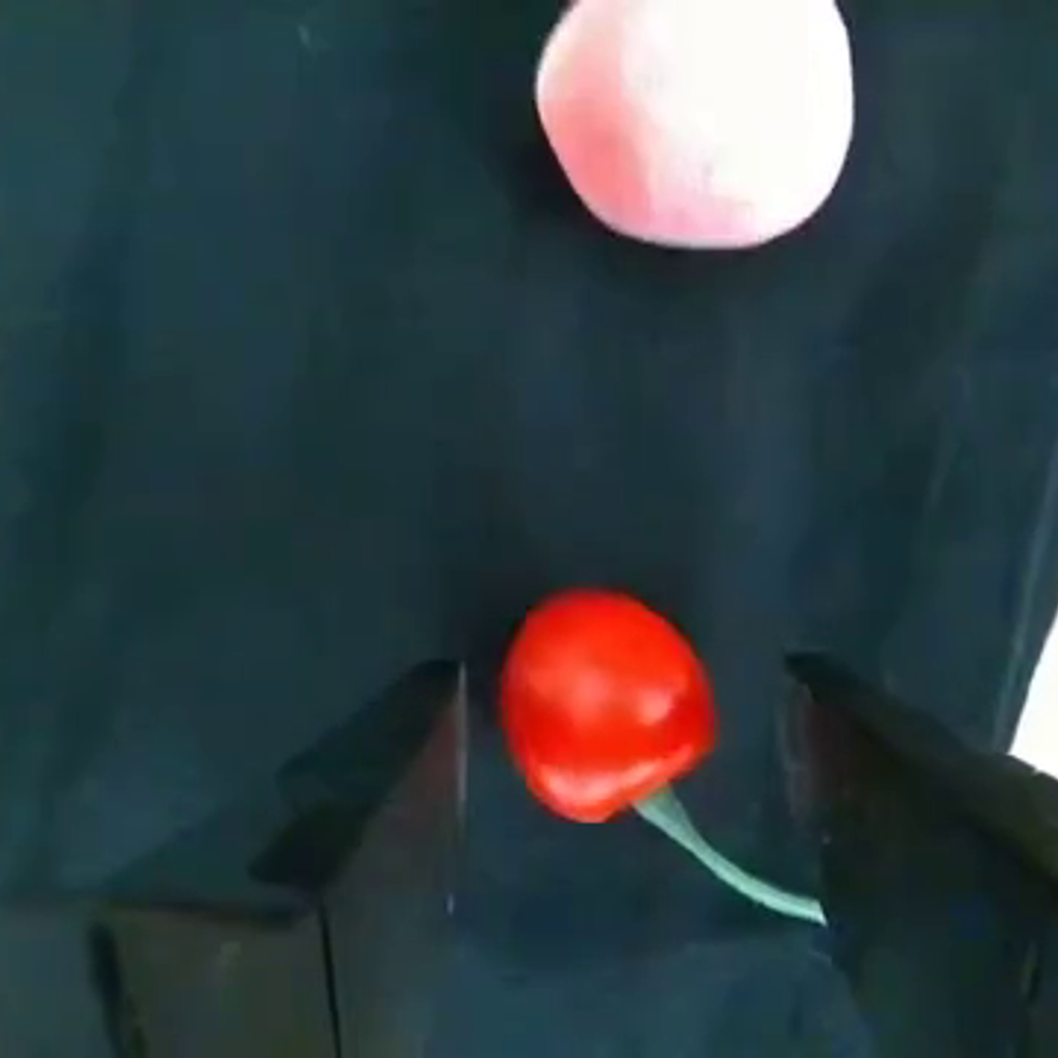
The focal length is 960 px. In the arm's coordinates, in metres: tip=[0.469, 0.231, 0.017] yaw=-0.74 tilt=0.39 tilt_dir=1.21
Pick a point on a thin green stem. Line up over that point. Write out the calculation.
Thin green stem: pixel (659, 809)
Going straight down, the gripper lands at: (638, 693)
Error right in the picture ~ 0.002 m
Error up in the picture ~ -0.016 m
Picture right, in the arm's axes = (cos(yaw), sin(yaw)) = (cos(-0.74), sin(-0.74)) = (0.738, -0.674)
Picture up, in the arm's axes = (-sin(yaw), cos(yaw)) = (0.674, 0.738)
Move = error right * picture right + error up * picture up = 0.002 * (0.738, -0.674) + (-0.016) * (0.674, 0.738) = (-0.009, -0.013) m
Goal = tip + move = (0.469, 0.231) + (-0.009, -0.013) = (0.460, 0.218) m
Length of the move = sqrt((-0.009)**2 + (-0.013)**2) = 0.016 m
Lined up already (within 0.02 m)? 0.016 < 0.02, so yes
